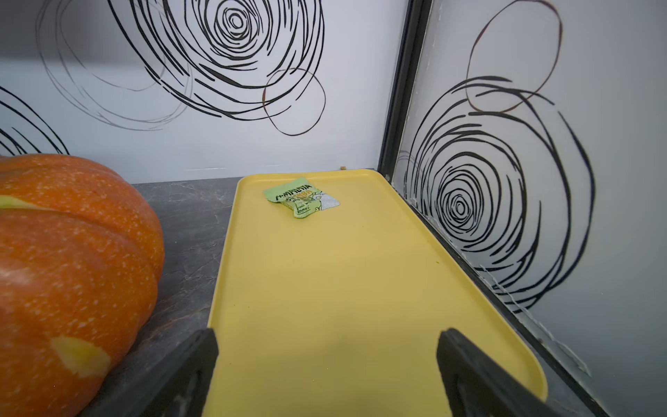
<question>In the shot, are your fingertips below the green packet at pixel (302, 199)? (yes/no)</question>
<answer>yes</answer>
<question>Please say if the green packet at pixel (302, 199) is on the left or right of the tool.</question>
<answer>left</answer>
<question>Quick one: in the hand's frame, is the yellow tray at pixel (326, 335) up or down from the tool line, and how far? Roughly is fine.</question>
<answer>down 10 cm</answer>
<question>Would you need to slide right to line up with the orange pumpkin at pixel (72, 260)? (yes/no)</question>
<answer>no</answer>
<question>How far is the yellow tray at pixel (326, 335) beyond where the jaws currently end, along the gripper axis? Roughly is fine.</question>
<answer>~8 cm</answer>
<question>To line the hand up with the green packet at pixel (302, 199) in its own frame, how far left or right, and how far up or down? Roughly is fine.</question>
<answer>left 4 cm / down 7 cm</answer>
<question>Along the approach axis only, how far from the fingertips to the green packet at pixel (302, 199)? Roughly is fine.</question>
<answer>~28 cm</answer>
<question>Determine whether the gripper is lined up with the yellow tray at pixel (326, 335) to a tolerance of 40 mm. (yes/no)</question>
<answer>no</answer>
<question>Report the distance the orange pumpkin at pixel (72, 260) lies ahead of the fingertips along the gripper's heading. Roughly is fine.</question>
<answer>~4 cm</answer>
